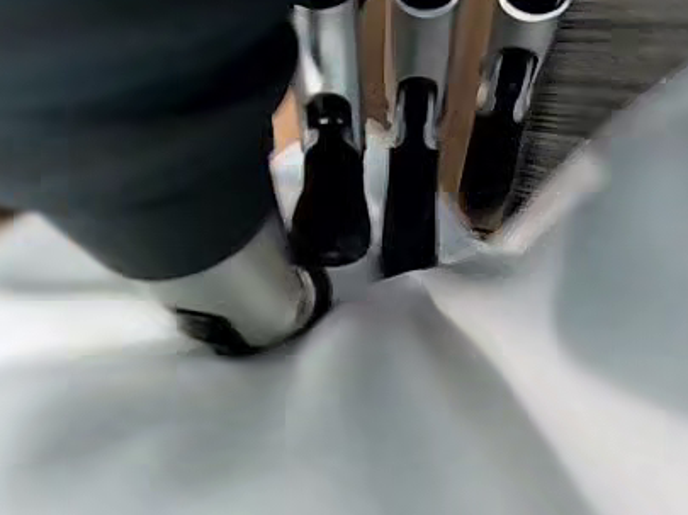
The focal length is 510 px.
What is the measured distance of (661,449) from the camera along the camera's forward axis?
8.8 centimetres

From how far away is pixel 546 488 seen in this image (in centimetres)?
9.6

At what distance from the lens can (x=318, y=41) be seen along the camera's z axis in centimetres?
11.6

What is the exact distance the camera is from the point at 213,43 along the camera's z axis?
5.4cm

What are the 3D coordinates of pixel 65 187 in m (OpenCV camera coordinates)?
(-0.034, -0.009, 0.065)

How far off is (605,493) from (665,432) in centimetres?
1.6

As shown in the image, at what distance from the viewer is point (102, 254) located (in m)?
0.079

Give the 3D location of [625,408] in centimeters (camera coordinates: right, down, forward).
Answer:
(5.2, 2.8, 9.3)

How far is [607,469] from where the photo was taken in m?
0.089

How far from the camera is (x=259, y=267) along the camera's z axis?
0.306 feet

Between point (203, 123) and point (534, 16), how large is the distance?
8.5 centimetres

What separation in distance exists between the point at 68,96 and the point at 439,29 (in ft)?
0.314

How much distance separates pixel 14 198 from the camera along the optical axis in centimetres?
6.9

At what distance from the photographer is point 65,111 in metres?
0.056

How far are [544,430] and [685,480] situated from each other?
0.023 meters

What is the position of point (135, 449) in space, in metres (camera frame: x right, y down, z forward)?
(-0.036, 0.034, 0.094)
